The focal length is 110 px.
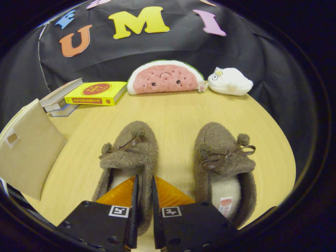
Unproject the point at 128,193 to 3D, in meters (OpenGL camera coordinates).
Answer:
(-0.036, -0.080, -0.089)

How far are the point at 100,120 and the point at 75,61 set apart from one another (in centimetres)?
73.3

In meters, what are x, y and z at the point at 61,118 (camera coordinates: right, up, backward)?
(-0.431, 0.040, -0.309)

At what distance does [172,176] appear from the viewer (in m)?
0.167

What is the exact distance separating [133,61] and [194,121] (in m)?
0.596

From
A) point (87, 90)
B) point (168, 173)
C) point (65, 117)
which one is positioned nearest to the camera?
point (168, 173)

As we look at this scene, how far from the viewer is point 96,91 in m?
0.372

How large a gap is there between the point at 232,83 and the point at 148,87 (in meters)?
0.330

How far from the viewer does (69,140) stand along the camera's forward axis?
0.218 meters

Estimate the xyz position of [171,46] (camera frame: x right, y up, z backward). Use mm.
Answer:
(53, 548, -510)

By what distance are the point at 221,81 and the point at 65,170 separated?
582mm

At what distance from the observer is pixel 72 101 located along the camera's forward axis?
33.8 cm

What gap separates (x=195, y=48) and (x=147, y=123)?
64.1 centimetres

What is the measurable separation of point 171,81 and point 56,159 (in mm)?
463

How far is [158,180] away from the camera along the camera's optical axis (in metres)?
0.125

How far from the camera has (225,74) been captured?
364 mm

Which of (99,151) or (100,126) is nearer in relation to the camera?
(99,151)

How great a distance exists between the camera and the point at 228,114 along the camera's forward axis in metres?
0.312

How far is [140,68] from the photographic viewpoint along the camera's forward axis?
0.375 m

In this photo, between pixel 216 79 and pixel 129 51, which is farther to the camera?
pixel 129 51

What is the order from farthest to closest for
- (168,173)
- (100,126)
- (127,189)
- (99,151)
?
(100,126) > (99,151) > (168,173) > (127,189)

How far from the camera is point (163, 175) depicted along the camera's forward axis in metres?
0.168
